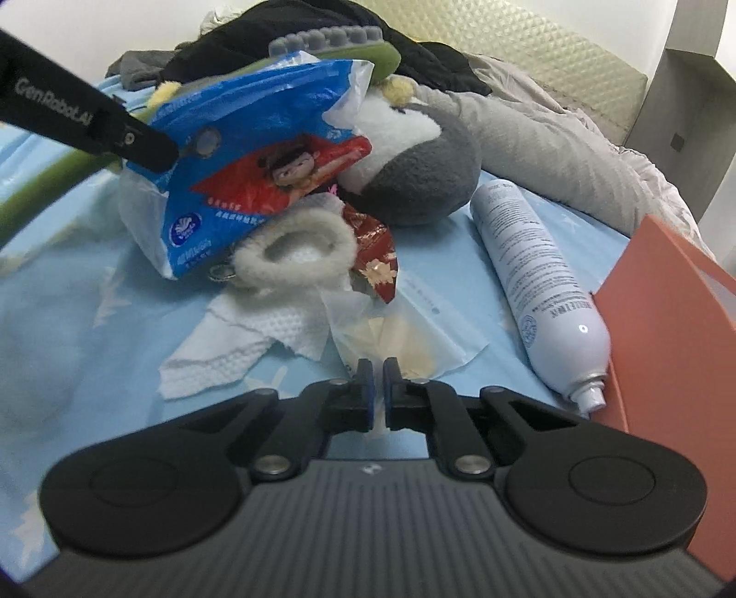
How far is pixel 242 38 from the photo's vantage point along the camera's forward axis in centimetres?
36.2

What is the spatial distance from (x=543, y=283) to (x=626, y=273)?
0.244ft

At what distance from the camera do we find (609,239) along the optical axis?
1.363 feet

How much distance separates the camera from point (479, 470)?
0.177ft

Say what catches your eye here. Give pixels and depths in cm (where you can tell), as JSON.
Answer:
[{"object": "fluffy white ring", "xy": [295, 253]}, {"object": "orange box", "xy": [667, 331]}, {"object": "white spray bottle", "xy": [538, 285], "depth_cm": 21.8}, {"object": "white paper towel", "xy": [239, 341], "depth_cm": 16.7}, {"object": "red wrapper", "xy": [375, 258], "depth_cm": 21.0}, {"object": "clear plastic bag", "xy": [400, 341]}]

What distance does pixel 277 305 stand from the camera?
182 mm

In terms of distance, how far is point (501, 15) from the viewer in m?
1.194

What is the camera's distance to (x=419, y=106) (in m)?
0.260

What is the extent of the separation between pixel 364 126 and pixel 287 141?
6.8cm

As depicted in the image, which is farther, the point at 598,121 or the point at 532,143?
the point at 598,121

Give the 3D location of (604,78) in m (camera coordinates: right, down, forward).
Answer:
(1.175, -1.055, 1.202)

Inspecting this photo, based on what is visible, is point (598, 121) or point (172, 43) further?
point (598, 121)

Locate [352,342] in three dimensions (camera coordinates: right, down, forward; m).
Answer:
(-0.010, 0.027, 0.159)

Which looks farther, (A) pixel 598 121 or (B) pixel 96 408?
(A) pixel 598 121

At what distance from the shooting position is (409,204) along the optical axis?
0.249 m

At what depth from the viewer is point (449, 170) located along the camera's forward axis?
0.246 metres

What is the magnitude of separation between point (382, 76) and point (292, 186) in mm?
126

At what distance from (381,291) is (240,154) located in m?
0.116
